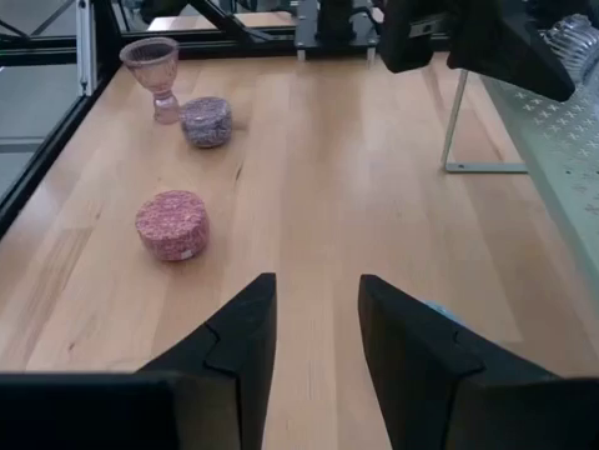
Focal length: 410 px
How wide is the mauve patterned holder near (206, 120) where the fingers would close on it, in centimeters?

Around 5.7 cm across.

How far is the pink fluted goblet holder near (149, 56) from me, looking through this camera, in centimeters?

Close to 50.5 cm.

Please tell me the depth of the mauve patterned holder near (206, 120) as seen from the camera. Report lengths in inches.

About 18.1 in.

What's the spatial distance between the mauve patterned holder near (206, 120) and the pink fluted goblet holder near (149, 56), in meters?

Close to 0.130 m.

